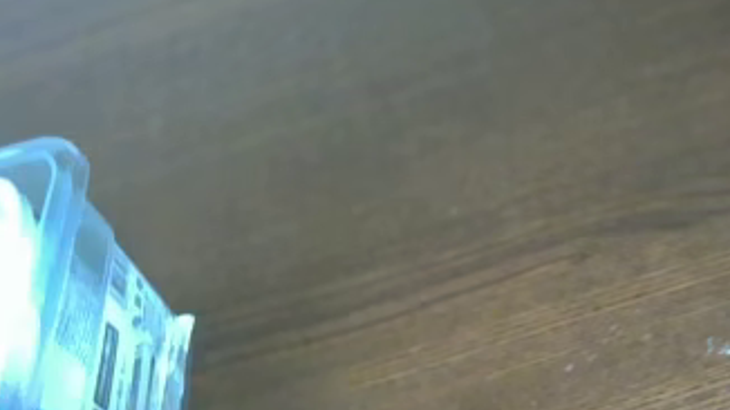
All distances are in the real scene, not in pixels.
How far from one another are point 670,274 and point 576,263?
37 millimetres

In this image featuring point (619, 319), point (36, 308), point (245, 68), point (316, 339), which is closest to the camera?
point (36, 308)

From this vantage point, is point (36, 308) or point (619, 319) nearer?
point (36, 308)

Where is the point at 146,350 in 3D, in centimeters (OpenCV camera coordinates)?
(-7.7, 5.3, 27.2)

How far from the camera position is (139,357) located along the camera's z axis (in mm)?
267

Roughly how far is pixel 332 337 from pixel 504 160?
0.11 m

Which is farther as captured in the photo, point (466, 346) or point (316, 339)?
point (316, 339)

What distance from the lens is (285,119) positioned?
40.4 cm

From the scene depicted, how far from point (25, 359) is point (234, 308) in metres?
0.13

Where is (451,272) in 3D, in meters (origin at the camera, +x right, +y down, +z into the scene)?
(0.036, 0.028, 0.301)

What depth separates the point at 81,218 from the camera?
256mm

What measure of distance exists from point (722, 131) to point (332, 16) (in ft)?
0.81

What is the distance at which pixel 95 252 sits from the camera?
10.24 inches

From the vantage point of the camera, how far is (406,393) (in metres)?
0.27

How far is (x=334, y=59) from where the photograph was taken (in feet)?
1.40

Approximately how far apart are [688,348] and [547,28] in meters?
0.21

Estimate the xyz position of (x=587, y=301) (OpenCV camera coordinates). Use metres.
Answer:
(0.086, 0.037, 0.270)

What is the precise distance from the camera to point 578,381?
0.25 meters

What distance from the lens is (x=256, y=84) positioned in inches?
17.11

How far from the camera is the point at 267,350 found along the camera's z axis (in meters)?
0.30

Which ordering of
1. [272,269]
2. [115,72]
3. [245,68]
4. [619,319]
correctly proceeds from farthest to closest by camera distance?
[115,72] → [245,68] → [272,269] → [619,319]

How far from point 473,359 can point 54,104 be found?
13.00 inches
